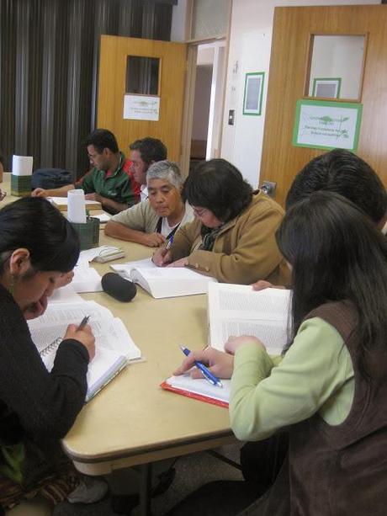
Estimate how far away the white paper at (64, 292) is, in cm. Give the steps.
Edge pixels: (49, 300), (82, 299)
True size ≈ 11.2 cm
Apparent size = √((82 - 49)² + (300 - 299)²) = 33 px
Focal length ≈ 530 px
Distance = focal length · true size / apparent size = 530 · 11.2 / 33 = 179.9 cm
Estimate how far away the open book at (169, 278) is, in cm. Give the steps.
Edge pixels: (110, 266), (207, 291)
True size ≈ 37.1 cm
Apparent size = √((207 - 110)² + (291 - 266)²) = 100 px
Distance = focal length · true size / apparent size = 530 · 37.1 / 100 = 196.6 cm
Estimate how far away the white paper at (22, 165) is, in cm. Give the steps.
Edge pixels: (11, 165), (32, 165)
True size ≈ 14.6 cm
Apparent size = 32 - 11 = 21 px
Distance = focal length · true size / apparent size = 530 · 14.6 / 21 = 368.5 cm
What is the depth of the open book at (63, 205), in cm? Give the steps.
Edge pixels: (52, 203), (102, 206)
True size ≈ 33.0 cm
Apparent size = √((102 - 52)² + (206 - 203)²) = 50 px
Distance = focal length · true size / apparent size = 530 · 33.0 / 50 = 349.8 cm
